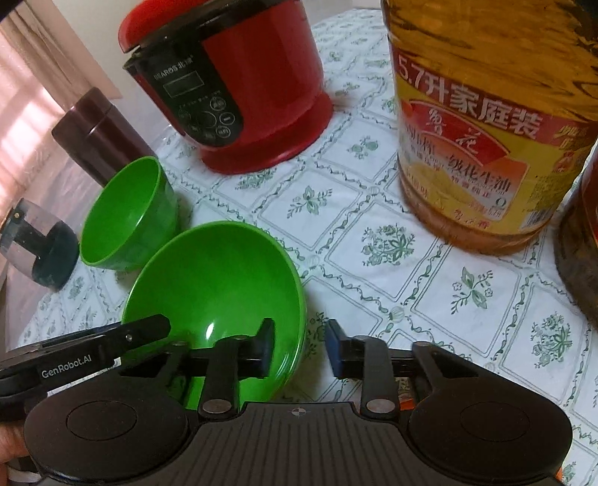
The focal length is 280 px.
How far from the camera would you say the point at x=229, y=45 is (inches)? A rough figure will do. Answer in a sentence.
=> The distance from the camera to the point at x=229, y=45 is 7 in.
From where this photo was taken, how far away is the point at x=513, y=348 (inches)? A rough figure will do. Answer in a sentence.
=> In camera coordinates, the point at x=513, y=348 has a depth of 6 in.
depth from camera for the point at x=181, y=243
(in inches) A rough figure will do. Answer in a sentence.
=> The distance from the camera to the point at x=181, y=243 comes out to 8 in.
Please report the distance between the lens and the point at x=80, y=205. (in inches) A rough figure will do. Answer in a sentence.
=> Looking through the camera, the point at x=80, y=205 is about 19 in away.
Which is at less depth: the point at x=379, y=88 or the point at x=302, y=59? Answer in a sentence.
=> In the comparison between the point at x=379, y=88 and the point at x=302, y=59, the closer to the camera is the point at x=302, y=59.
